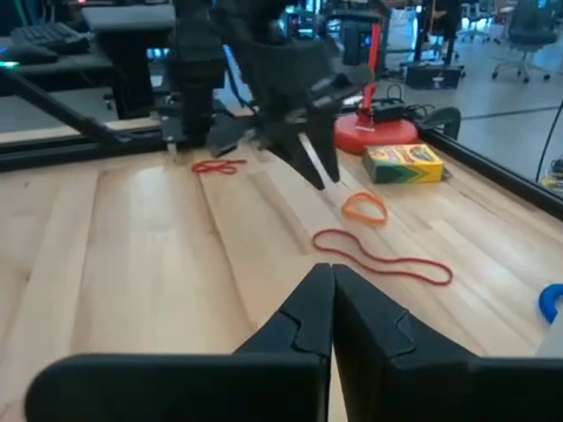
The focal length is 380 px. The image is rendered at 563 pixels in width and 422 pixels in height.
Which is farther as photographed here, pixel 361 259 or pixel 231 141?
pixel 361 259

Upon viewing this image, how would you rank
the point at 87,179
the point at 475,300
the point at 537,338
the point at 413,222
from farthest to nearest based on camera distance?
1. the point at 87,179
2. the point at 413,222
3. the point at 475,300
4. the point at 537,338

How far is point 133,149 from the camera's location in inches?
24.25

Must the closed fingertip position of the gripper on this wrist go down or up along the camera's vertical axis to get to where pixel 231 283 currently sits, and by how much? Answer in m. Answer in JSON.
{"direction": "down", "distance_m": 0.049}

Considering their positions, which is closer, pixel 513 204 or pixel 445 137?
pixel 513 204

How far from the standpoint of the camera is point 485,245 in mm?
396

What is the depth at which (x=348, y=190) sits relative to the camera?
0.51 metres

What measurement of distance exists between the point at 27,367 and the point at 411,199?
16.74 inches

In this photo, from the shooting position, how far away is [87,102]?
974 millimetres

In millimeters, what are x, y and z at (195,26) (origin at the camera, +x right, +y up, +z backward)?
(-123, 265, -549)

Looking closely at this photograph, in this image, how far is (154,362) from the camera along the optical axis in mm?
33

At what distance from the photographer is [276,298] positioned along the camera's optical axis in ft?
1.12

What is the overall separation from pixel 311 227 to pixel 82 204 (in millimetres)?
290

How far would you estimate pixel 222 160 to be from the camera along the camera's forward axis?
0.59m

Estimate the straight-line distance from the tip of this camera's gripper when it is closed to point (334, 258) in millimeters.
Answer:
281

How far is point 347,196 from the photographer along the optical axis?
493 millimetres

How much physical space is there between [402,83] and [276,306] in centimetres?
412.4

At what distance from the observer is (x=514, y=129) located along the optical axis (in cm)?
295.8

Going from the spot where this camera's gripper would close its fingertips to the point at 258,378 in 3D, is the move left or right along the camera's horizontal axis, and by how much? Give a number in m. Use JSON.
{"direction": "left", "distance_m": 0.018}

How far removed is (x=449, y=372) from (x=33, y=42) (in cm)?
121.8

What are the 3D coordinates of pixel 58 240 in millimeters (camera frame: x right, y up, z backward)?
(-242, -33, -422)

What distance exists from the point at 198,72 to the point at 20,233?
31.8 cm

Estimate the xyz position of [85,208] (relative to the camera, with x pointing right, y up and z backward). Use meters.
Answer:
(-0.242, 0.004, -0.479)

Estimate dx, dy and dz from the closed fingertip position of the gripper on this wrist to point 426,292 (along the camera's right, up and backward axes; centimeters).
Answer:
(11.7, -5.6, -23.2)

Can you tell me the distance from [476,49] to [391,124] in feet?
17.26

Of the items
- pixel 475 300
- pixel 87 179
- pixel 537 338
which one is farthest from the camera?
pixel 87 179

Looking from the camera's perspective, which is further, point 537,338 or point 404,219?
point 404,219
